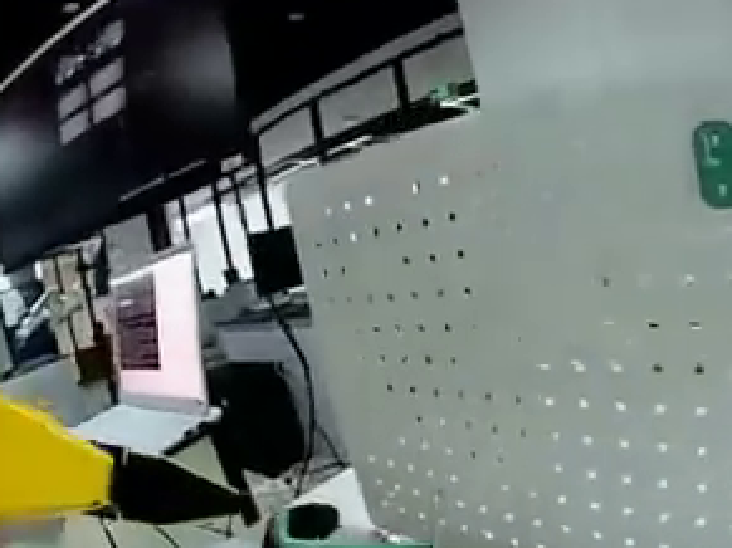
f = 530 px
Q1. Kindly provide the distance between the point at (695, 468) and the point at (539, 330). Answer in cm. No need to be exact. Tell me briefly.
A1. distance from the point at (695, 468) to the point at (539, 330) is roughly 13 centimeters

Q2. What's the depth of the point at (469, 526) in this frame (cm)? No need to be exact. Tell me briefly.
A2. The estimated depth of the point at (469, 526) from the camera is 41 centimeters.

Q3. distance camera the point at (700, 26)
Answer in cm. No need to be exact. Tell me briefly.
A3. In this image, the depth of the point at (700, 26) is roughly 209 centimeters.

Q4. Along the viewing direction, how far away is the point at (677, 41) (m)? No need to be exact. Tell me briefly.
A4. The z-distance from the camera to the point at (677, 41) is 2.19 meters.

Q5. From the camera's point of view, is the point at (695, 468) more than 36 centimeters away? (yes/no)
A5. no

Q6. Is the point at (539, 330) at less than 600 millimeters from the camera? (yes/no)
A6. yes

